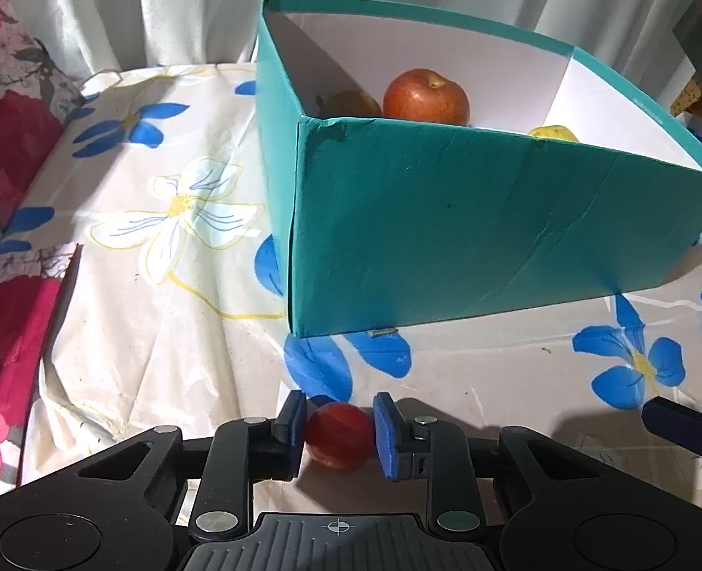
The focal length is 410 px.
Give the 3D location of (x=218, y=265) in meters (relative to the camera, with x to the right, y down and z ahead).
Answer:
(-0.070, -0.011, 0.209)

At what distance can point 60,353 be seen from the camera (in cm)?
16.2

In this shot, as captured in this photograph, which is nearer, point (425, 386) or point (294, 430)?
point (294, 430)

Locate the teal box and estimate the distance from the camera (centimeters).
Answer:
(473, 227), 15.2 centimeters

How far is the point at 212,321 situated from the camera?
18.5 centimetres

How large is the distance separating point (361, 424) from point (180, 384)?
0.084 metres

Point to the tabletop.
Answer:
[501,375]

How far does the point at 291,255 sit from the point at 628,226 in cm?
17.1

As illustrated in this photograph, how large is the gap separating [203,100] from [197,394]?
0.282 meters

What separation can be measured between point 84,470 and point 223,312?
127 mm

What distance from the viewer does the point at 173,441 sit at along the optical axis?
84 mm

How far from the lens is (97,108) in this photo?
315 millimetres

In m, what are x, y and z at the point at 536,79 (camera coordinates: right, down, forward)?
(0.173, -0.193, 0.319)

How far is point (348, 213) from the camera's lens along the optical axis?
0.134m

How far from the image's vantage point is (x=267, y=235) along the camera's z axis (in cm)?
22.8

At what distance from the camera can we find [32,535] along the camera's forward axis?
4.3 cm

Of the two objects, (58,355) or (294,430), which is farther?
(58,355)

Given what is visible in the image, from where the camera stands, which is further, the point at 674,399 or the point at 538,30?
the point at 538,30

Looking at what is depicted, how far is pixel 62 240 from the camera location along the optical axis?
206 mm
